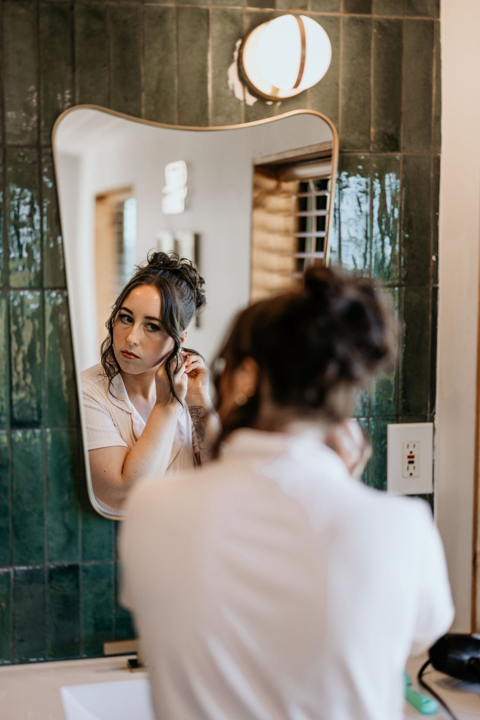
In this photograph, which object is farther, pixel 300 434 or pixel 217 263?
pixel 217 263

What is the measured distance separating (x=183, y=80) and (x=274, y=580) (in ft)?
3.69

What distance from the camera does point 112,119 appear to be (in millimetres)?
1399

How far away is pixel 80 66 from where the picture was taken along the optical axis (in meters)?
1.39

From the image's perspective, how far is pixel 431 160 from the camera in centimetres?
158

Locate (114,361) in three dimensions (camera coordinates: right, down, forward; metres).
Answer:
(-0.26, 0.00, 1.40)

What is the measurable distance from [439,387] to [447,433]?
112mm

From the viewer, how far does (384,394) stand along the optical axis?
161cm

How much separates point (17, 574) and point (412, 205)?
121 cm

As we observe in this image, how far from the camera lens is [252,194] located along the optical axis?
4.71 ft

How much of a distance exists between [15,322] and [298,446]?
909mm

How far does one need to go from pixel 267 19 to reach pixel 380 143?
36cm

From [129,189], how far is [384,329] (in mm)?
848

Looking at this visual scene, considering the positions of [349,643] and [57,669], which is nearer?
[349,643]

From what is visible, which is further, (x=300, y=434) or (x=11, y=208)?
(x=11, y=208)

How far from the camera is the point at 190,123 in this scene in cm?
145

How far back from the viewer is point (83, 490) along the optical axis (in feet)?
4.81

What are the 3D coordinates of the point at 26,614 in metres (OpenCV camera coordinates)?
(-0.46, 0.55, 1.47)

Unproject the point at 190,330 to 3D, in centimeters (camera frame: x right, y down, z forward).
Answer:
(-10, -6, 141)

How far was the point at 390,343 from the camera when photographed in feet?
2.39

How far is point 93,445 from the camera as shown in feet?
4.68
